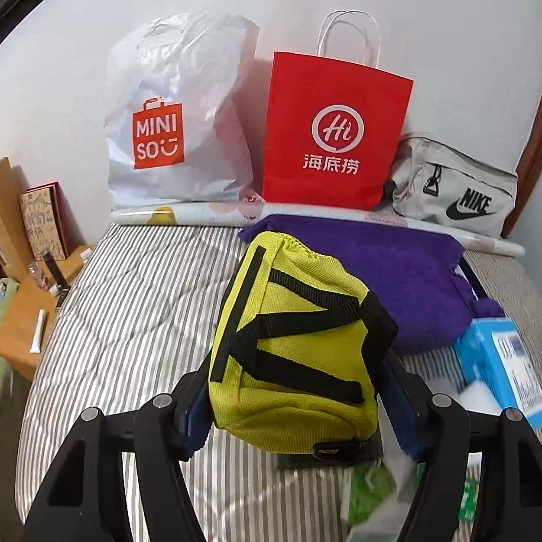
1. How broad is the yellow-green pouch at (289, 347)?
approximately 65 millimeters
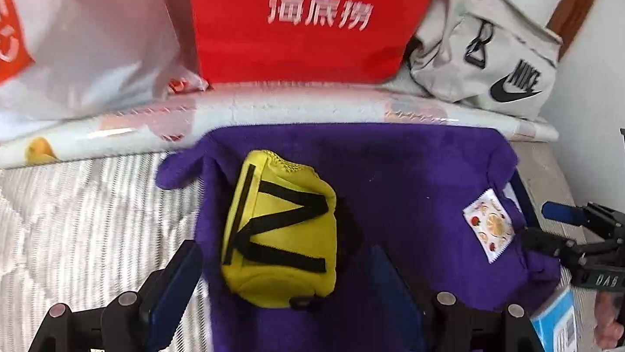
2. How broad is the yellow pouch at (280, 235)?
approximately 73 millimeters
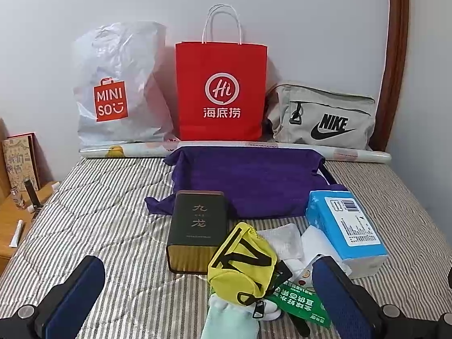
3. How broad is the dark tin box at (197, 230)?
approximately 76 millimeters
